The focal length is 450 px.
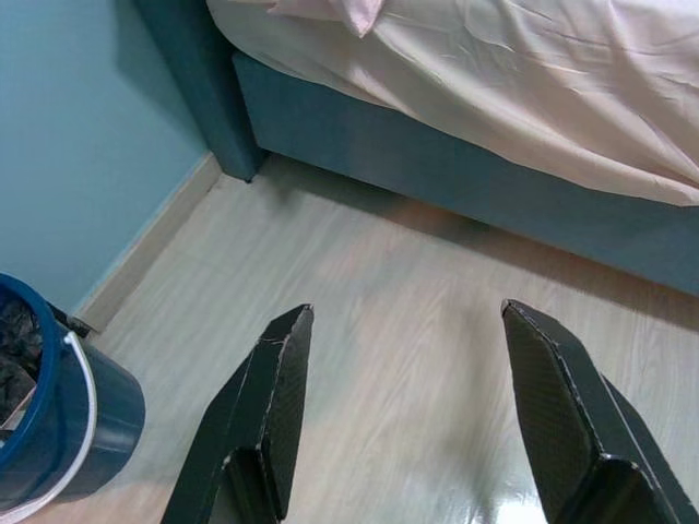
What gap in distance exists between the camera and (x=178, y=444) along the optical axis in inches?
26.72

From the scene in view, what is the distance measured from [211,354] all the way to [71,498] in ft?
0.896

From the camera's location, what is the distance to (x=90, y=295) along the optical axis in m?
0.742

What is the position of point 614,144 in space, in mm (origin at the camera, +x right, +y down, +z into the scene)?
(279, -124, 482)

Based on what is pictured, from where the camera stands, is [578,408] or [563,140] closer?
[578,408]

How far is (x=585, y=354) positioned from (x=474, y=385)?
655 mm

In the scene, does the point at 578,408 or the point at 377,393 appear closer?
the point at 578,408

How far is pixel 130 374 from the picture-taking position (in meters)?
0.708

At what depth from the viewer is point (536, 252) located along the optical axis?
81.2 cm

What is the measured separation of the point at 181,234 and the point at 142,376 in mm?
280

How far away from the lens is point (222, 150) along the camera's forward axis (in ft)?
2.820

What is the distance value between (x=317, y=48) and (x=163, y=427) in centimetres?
60.9

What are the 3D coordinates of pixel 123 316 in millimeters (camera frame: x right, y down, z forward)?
(-425, 104, 790)

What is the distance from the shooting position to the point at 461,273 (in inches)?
31.65

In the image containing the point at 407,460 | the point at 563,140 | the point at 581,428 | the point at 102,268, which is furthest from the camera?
the point at 102,268

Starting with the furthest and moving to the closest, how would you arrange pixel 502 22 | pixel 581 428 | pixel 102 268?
pixel 102 268
pixel 502 22
pixel 581 428

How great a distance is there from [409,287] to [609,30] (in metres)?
0.487

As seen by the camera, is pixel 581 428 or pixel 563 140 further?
pixel 563 140

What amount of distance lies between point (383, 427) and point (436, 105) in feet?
1.534

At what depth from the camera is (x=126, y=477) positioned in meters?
0.660

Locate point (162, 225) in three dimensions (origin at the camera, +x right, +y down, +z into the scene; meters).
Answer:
(-0.372, -0.062, 0.829)

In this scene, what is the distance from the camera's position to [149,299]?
80.3 centimetres

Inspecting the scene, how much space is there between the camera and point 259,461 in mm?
68
